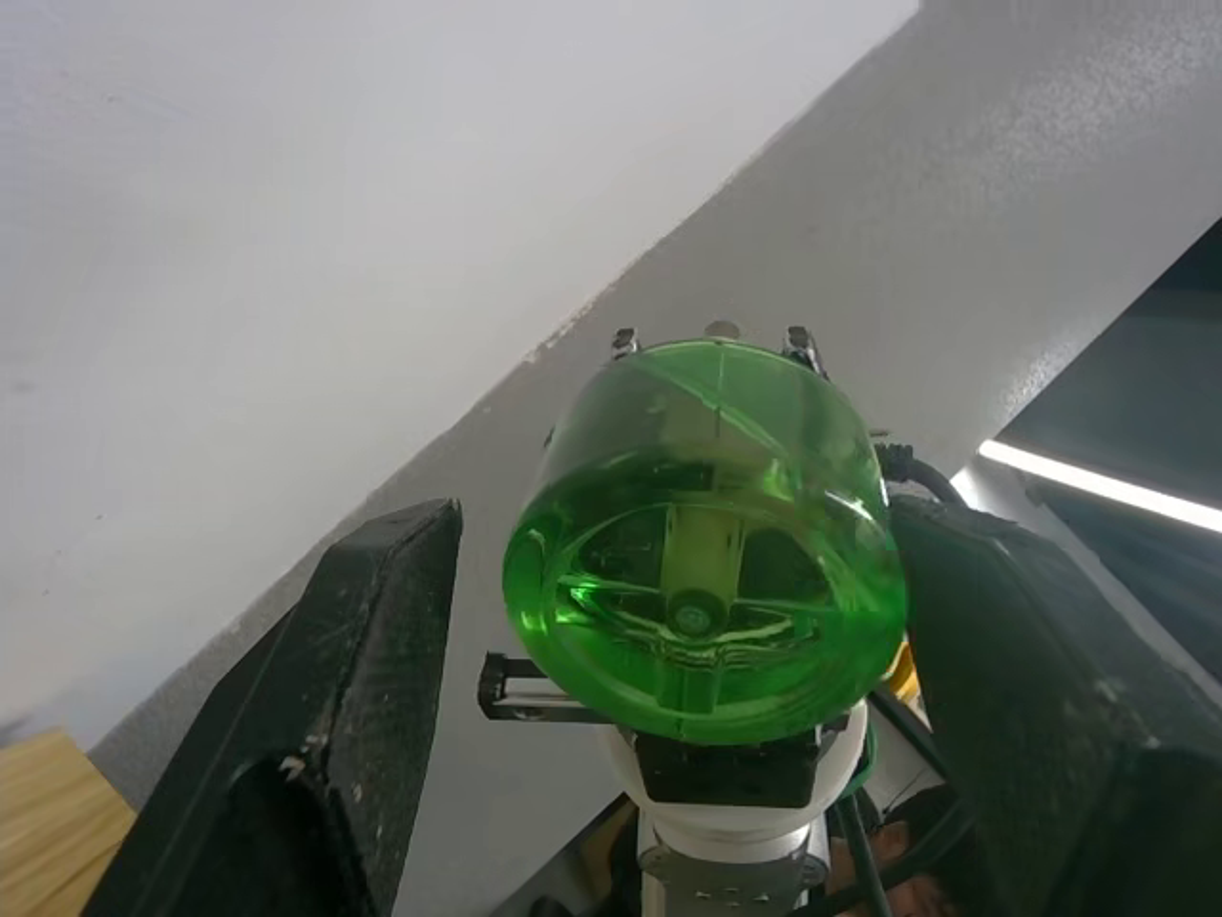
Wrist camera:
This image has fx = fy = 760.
What's the depth of the small translucent green plastic bottle located at x=707, y=581 in this frame?

The small translucent green plastic bottle located at x=707, y=581 appears at a camera distance of 88 mm.

How much jaw opening does the small translucent green plastic bottle located at x=707, y=581 require?

The width across the small translucent green plastic bottle located at x=707, y=581 works out to 46 mm.

